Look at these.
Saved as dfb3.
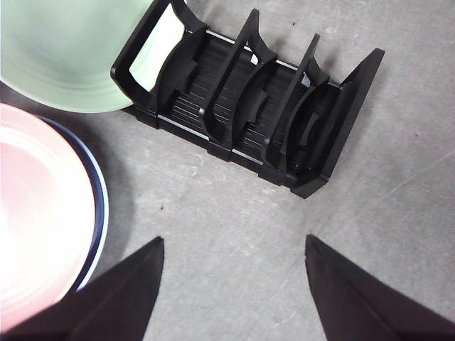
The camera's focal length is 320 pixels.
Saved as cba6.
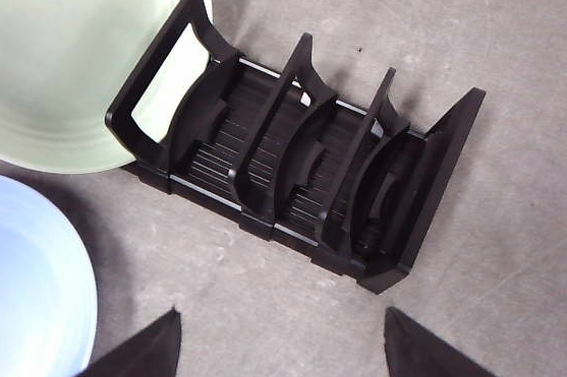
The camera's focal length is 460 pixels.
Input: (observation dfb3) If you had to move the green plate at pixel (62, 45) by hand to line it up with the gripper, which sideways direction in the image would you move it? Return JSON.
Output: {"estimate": "right"}
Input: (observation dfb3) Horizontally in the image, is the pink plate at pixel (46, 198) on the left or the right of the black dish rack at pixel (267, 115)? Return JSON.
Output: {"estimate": "left"}
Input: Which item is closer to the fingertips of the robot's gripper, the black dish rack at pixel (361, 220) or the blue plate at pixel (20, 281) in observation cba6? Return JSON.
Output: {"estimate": "black dish rack"}
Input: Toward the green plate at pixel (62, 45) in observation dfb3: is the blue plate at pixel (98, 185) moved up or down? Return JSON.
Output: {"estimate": "up"}
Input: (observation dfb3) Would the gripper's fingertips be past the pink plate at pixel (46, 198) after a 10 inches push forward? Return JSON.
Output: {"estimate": true}
